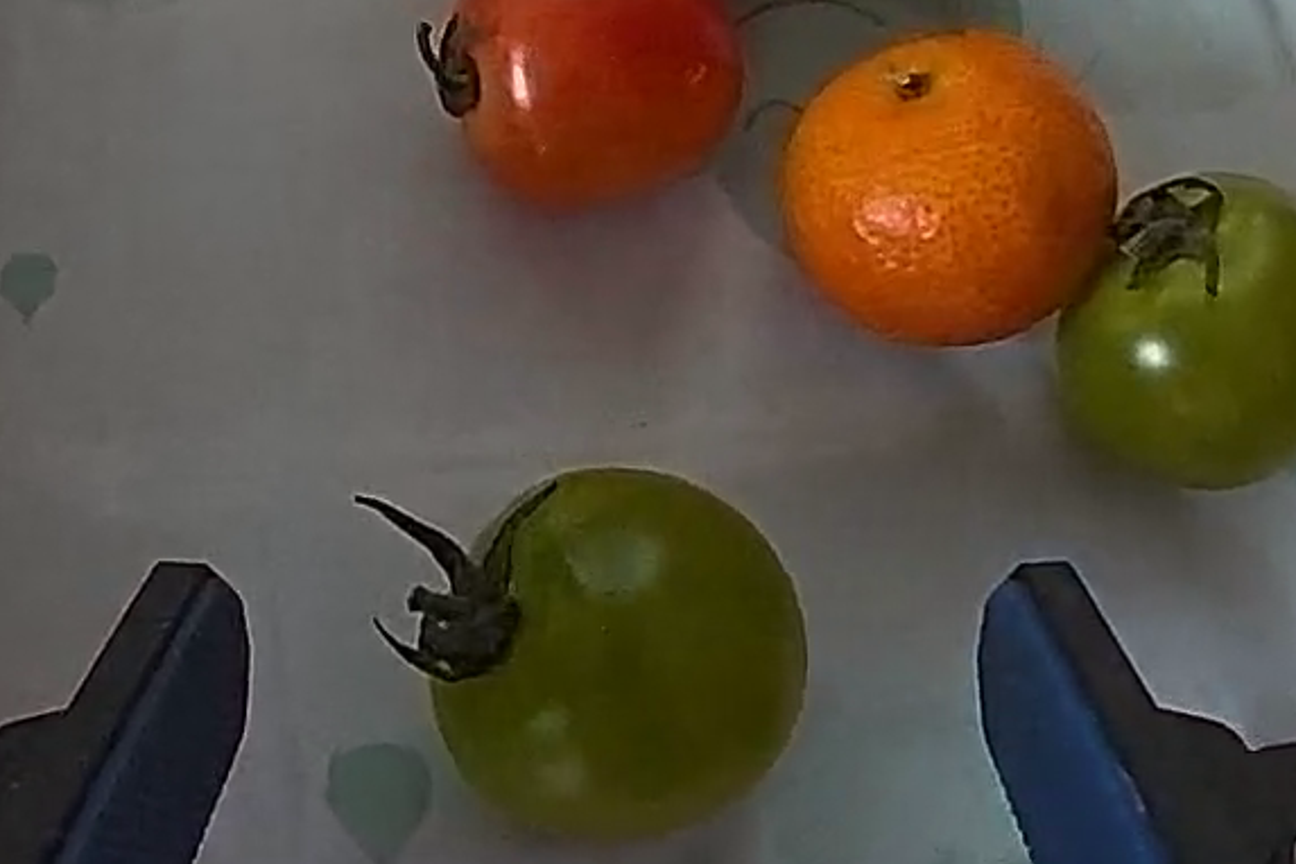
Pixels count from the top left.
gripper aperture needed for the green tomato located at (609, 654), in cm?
The green tomato located at (609, 654) has a width of 3.5 cm.

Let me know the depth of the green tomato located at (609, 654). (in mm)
In this image, the depth of the green tomato located at (609, 654) is roughly 121 mm.

